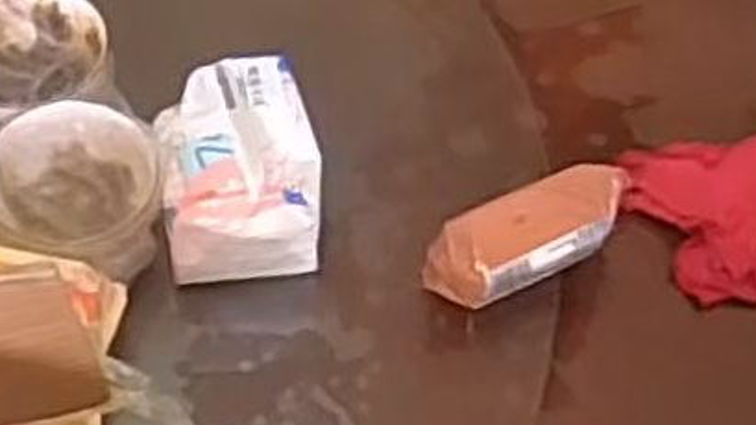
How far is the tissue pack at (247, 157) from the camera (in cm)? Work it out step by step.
Endpoints: (241, 56), (240, 281)
Physical span ~ 14.2 cm
Span in pixels = sqrt((241 - 240)**2 + (281 - 56)**2) = 225 px
Focal length ~ 1300 px
Depth = focal length * physical span / span in pixels = 1300 * 14.2 / 225 = 82.0 cm
